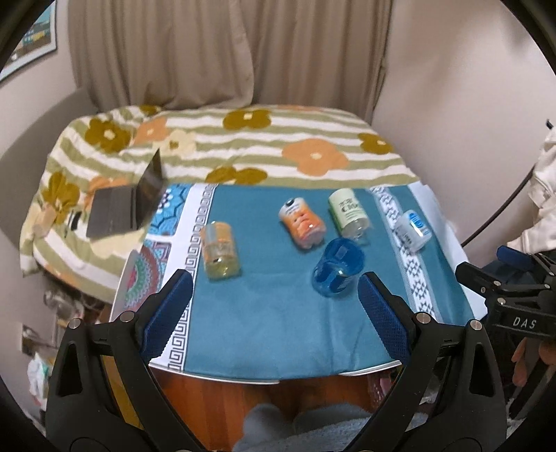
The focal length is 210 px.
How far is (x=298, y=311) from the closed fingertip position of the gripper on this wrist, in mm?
227

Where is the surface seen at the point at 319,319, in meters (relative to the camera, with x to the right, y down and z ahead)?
(0.067, 0.170, 0.309)

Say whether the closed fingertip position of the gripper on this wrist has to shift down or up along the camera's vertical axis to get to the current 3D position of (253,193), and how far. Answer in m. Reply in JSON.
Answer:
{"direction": "up", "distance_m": 0.081}

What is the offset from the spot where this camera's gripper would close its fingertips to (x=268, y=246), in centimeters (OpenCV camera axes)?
(-1.6, 2.7, 26.7)

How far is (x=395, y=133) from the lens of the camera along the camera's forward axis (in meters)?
1.157

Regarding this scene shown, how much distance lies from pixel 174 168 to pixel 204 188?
446 mm

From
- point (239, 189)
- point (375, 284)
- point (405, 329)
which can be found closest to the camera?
point (405, 329)

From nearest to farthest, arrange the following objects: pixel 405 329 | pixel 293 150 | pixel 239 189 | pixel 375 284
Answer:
pixel 405 329 < pixel 375 284 < pixel 239 189 < pixel 293 150

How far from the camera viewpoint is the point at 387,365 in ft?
0.816

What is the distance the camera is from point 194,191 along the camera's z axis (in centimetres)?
47.9

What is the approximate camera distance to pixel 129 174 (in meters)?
0.801

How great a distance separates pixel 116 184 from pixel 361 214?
0.967 meters

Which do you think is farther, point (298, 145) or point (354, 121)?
point (354, 121)

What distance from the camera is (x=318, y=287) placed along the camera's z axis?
12.99 inches

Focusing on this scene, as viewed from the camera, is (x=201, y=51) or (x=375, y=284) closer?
(x=375, y=284)

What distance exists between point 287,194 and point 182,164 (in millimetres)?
583

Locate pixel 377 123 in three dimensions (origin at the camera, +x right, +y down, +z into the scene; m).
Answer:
(0.720, -0.647, 1.331)

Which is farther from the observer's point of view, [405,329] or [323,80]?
[323,80]

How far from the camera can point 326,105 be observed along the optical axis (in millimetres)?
1418

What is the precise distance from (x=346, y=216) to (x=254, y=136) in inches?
29.52

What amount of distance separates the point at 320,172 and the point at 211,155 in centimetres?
48.1

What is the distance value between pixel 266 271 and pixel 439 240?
402mm

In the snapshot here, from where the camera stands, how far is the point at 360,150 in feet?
3.211

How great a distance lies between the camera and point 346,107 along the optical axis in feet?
4.687

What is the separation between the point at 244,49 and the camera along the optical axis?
3.112 ft

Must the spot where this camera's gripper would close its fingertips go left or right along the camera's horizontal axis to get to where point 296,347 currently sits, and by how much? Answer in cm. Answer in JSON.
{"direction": "right", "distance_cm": 2.9}

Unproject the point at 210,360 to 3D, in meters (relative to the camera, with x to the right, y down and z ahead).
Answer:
(-0.099, 0.218, 0.252)
